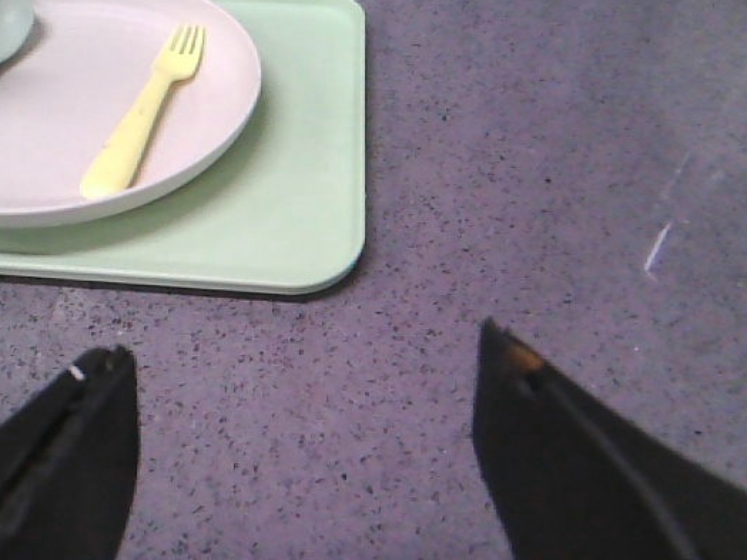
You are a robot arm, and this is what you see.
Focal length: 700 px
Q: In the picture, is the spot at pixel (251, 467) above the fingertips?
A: No
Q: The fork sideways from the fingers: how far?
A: 9.3 cm to the left
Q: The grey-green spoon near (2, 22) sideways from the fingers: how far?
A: 18.6 cm to the left
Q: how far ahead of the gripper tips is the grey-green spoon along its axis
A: 35.7 cm
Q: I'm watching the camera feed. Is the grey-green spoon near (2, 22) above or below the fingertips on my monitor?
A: Above
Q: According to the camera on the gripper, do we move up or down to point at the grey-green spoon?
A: Up
